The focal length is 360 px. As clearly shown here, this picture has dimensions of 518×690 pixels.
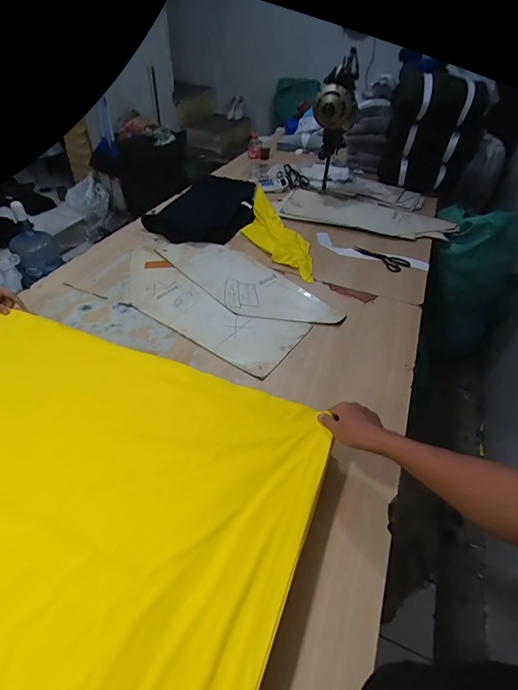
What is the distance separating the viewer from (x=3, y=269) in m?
1.889

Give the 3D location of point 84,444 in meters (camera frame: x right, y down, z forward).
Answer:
(-0.314, 0.179, 0.647)

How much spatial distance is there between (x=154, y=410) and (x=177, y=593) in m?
0.316

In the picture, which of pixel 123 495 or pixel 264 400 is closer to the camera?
pixel 123 495

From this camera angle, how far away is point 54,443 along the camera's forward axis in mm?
645

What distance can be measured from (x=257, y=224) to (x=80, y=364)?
0.896 m

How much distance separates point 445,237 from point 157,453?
1407mm

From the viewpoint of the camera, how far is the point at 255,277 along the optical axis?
3.954ft

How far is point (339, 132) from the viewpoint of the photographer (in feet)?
4.595

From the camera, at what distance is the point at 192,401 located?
733mm

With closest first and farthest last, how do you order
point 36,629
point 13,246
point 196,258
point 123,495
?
1. point 36,629
2. point 123,495
3. point 196,258
4. point 13,246

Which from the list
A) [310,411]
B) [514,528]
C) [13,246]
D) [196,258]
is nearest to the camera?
[514,528]

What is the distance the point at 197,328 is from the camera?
103.9 centimetres

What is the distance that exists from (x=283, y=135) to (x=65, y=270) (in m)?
1.787

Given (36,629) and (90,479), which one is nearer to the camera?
(36,629)

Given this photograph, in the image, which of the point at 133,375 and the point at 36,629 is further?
the point at 133,375

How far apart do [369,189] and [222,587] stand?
170.4 cm

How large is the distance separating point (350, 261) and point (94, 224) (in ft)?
6.762

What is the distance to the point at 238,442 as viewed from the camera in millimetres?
683

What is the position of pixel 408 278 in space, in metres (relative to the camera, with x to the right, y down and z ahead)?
(0.525, -0.234, 1.259)

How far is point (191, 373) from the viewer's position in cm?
76.9

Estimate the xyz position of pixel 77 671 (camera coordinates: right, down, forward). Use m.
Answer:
(-0.224, 0.403, 0.444)

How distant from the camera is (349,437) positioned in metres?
0.627
